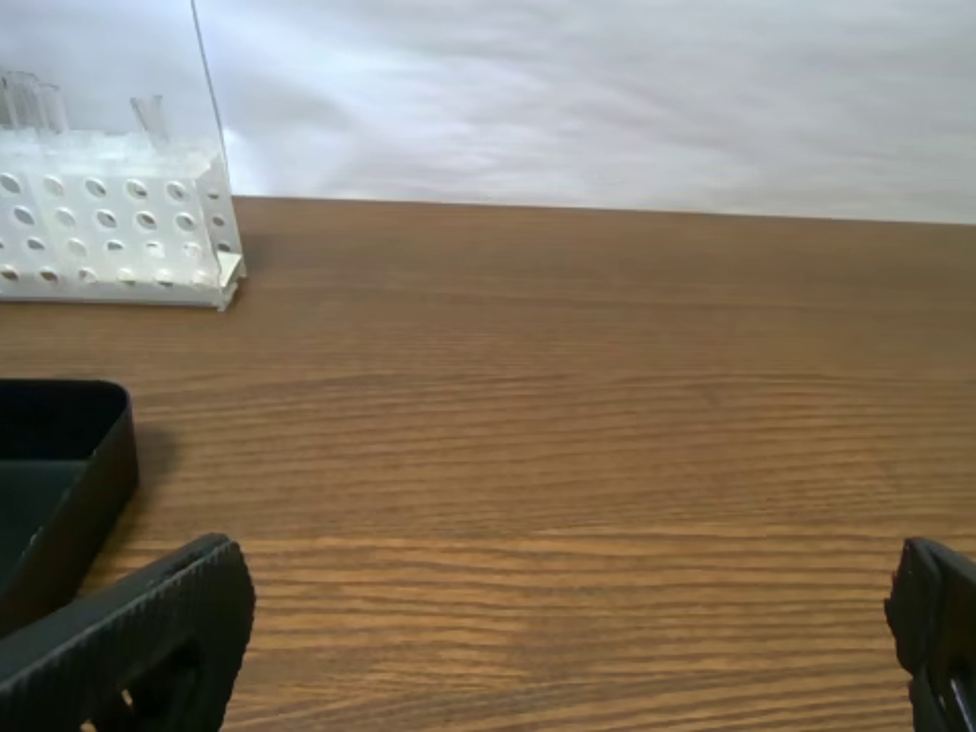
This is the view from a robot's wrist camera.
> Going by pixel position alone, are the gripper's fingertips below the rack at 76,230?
Yes.
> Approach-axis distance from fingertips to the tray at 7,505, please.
The tray at 7,505 is 12.2 cm ahead.
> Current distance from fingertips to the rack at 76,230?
About 43.5 cm from the rack at 76,230.
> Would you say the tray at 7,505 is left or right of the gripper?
I'm going with left.
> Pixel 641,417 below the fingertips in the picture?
No.
